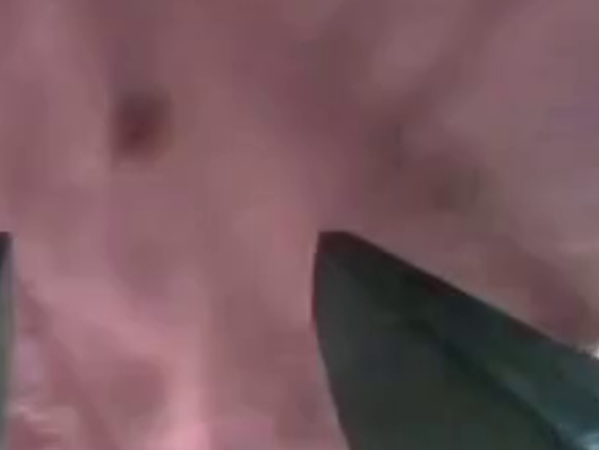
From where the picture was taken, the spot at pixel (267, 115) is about 12 centimetres away.
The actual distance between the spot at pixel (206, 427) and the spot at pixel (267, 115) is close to 5 centimetres.
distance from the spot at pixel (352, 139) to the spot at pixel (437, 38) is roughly 2 centimetres
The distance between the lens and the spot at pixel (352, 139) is 12 centimetres.
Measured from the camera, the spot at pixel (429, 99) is 12 centimetres away.
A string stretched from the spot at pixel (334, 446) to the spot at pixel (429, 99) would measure 6 centimetres.
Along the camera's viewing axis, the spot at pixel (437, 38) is 11 centimetres out.
